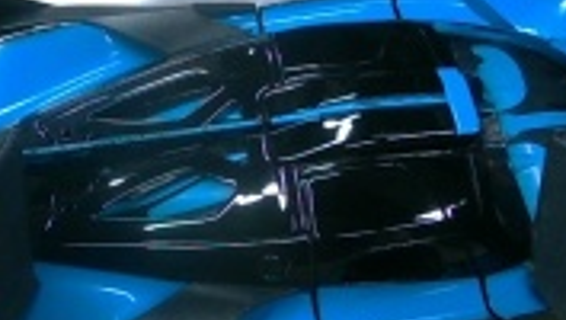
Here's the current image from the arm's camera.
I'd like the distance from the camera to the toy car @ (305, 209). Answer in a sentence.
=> The camera sees the toy car @ (305, 209) at a depth of 0.090 metres.
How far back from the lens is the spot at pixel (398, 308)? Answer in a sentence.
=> The z-distance from the camera to the spot at pixel (398, 308) is 0.100 metres.
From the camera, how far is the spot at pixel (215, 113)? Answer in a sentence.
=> The camera is separated from the spot at pixel (215, 113) by 0.096 metres.
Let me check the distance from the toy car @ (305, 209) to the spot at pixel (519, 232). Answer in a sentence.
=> From the toy car @ (305, 209) to the spot at pixel (519, 232) it is 0.029 metres.
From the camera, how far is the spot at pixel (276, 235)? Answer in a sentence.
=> The z-distance from the camera to the spot at pixel (276, 235) is 0.089 metres.
